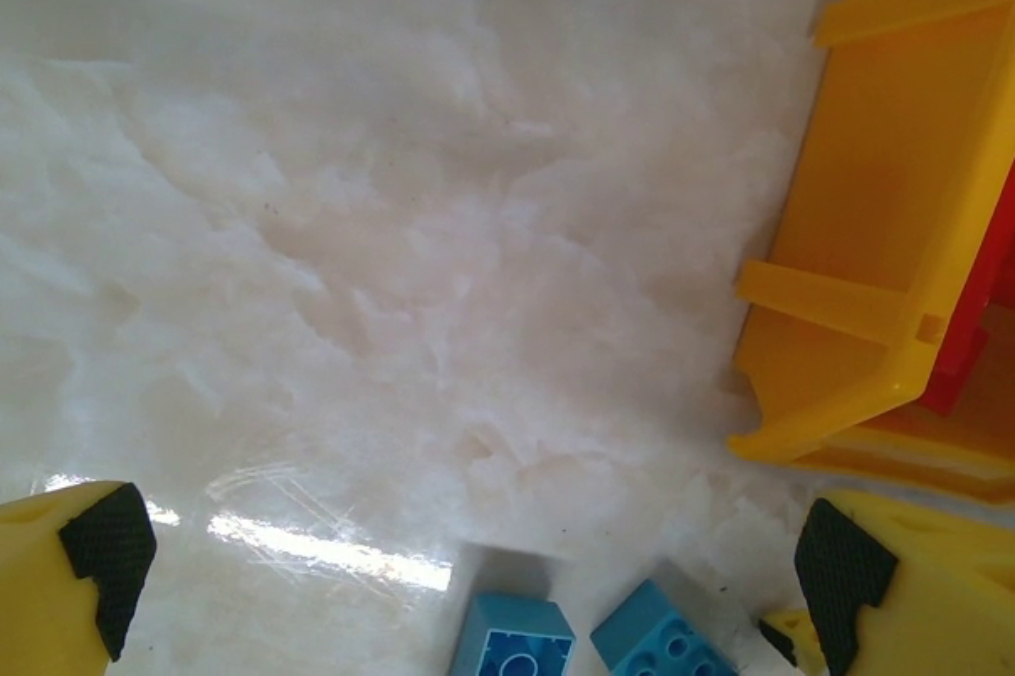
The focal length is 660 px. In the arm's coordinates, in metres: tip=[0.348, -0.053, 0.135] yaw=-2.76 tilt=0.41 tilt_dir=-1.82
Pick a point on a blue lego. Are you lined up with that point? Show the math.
Blue lego: pixel (647, 641)
Going straight down, the gripper lands at: (374, 338)
Gap right in the picture ≈ 0.093 m
Gap up in the picture ≈ -0.109 m
Picture right, in the arm's axes = (cos(yaw), sin(yaw)) = (cos(-2.76), sin(-2.76)) = (-0.928, -0.372)
Picture up, in the arm's axes = (-sin(yaw), cos(yaw)) = (0.372, -0.928)
Move = gap right · picture right + gap up · picture up = 0.093 · (-0.928, -0.372) + (-0.109) · (0.372, -0.928) = (-0.127, 0.067) m
Target = tip + move = (0.348, -0.053) + (-0.127, 0.067) = (0.221, 0.014) m
Length of the move = √((-0.127)² + 0.067²) = 0.144 m
Lined up (within 0.02 m)? 0.144 ≥ 0.02, so no
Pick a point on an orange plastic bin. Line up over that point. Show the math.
Orange plastic bin: pixel (908, 150)
Going straight down, the gripper lands at: (374, 338)
Gap right in the picture ≈ 0.141 m
Gap up in the picture ≈ 0.060 m
Picture right, in the arm's axes = (cos(yaw), sin(yaw)) = (cos(-2.76), sin(-2.76)) = (-0.928, -0.372)
Picture up, in the arm's axes = (-sin(yaw), cos(yaw)) = (0.372, -0.928)
Move = gap right · picture right + gap up · picture up = 0.141 · (-0.928, -0.372) + 0.060 · (0.372, -0.928) = (-0.109, -0.108) m
Target = tip + move = (0.348, -0.053) + (-0.109, -0.108) = (0.239, -0.161) m
Length of the move = √((-0.109)² + (-0.108)²) = 0.153 m
Lined up before moving (within 0.02 m)? 0.153 ≥ 0.02, so no
